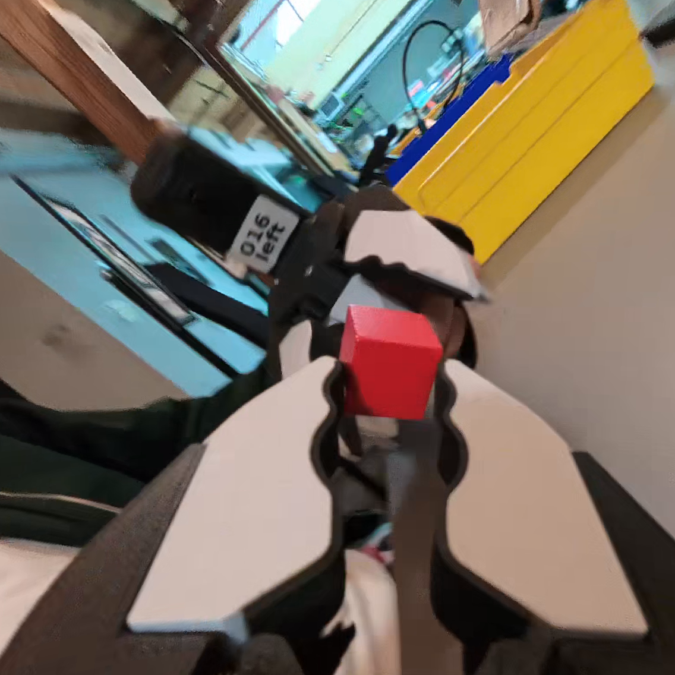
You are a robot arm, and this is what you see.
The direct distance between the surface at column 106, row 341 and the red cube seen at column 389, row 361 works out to 4364 mm.
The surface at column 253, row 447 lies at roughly 95 mm from the camera.
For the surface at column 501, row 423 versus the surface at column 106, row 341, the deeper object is the surface at column 106, row 341.
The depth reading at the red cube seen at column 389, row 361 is 135 mm.
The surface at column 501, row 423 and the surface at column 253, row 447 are 52 mm apart.
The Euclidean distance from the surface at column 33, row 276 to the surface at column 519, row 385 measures 4386 mm.
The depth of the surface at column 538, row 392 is 264 mm.
